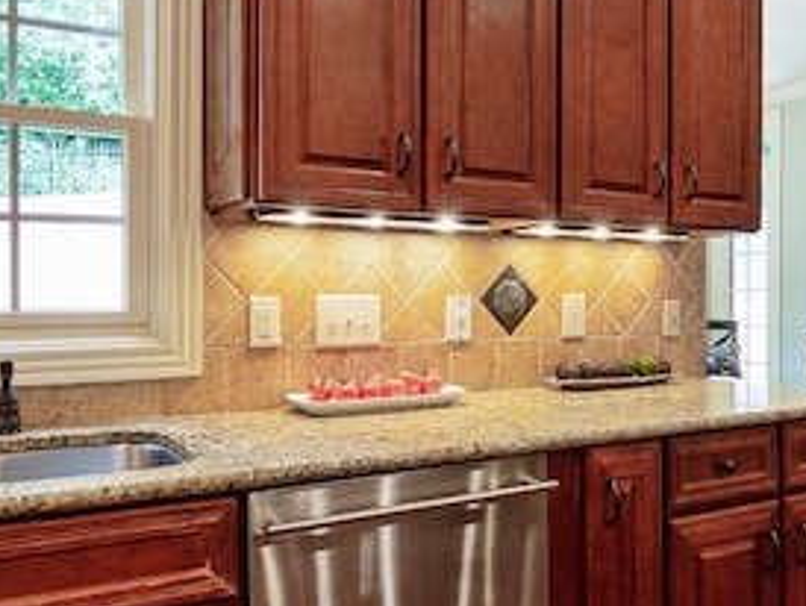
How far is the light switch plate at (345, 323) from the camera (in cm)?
225.4
